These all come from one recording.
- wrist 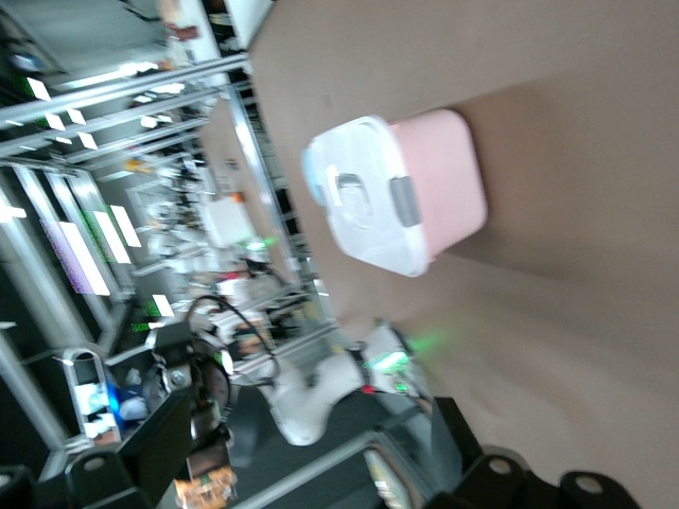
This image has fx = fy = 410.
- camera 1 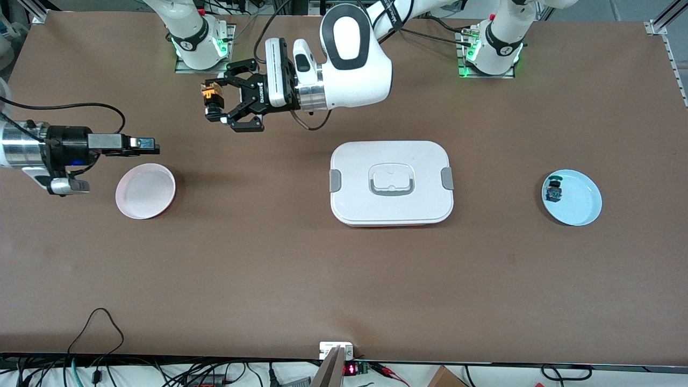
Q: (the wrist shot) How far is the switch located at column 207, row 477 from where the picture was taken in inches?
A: 13.8 inches
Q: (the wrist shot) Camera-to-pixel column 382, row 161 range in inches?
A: 21.3 inches
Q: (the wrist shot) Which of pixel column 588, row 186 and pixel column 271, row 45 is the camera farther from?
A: pixel column 271, row 45
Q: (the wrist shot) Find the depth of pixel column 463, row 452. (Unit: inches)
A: 4.5 inches
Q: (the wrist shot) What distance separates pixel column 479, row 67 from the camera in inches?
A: 21.1 inches
